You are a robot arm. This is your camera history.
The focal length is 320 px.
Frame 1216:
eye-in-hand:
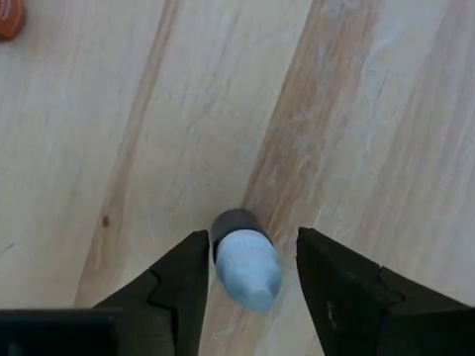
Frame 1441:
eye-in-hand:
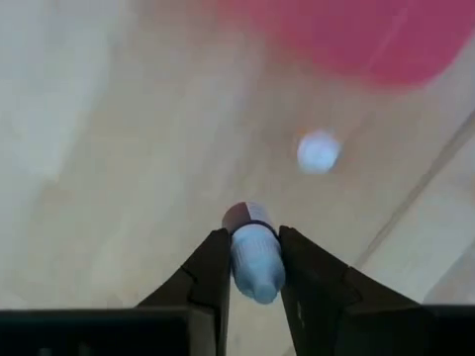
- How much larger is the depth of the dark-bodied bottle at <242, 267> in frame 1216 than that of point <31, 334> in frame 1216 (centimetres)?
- 5.1 centimeters.
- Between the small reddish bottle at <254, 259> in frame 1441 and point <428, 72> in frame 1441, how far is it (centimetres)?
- 15.7 centimeters.
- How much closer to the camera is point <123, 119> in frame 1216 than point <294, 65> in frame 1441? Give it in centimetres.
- 6.8 centimeters.
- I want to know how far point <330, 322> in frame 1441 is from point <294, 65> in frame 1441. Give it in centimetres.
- 14.9 centimeters.
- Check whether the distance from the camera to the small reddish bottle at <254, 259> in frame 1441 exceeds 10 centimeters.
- Nope.
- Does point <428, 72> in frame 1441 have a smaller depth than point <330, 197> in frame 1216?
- Nope.
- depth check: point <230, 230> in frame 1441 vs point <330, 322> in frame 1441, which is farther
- Point <230, 230> in frame 1441.
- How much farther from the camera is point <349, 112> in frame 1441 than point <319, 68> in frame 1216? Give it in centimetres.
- 6.6 centimeters.
